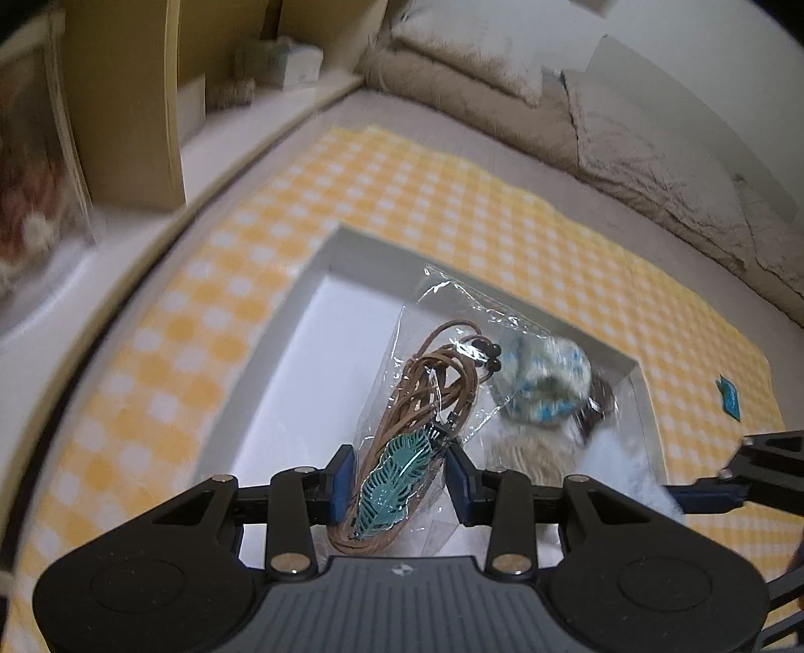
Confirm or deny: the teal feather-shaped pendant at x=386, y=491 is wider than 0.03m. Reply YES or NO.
NO
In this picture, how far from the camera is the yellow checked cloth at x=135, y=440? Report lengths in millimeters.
184mm
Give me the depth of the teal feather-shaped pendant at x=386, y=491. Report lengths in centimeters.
13.0cm
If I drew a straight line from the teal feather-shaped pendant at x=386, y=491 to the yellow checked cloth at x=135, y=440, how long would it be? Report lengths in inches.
6.6in
